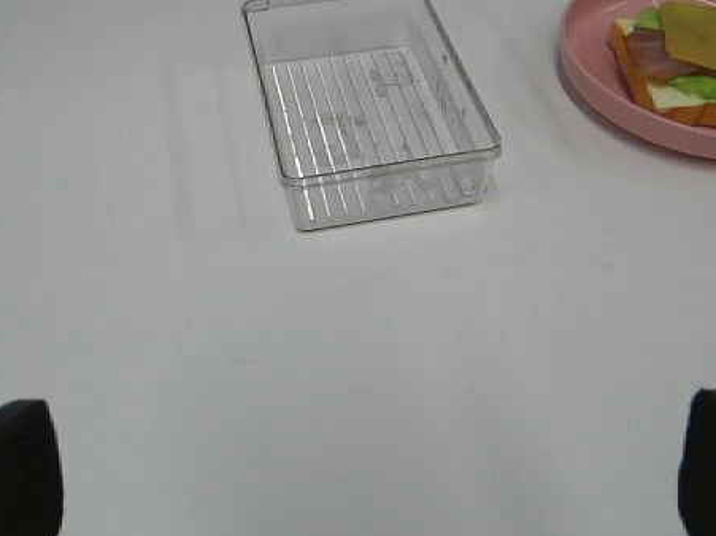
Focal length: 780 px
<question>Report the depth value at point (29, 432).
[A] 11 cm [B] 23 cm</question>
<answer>A</answer>
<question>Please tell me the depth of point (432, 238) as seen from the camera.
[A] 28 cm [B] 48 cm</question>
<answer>B</answer>
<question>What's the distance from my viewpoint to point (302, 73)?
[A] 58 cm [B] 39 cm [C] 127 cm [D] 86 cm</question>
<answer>A</answer>
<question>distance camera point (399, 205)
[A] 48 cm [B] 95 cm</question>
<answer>A</answer>
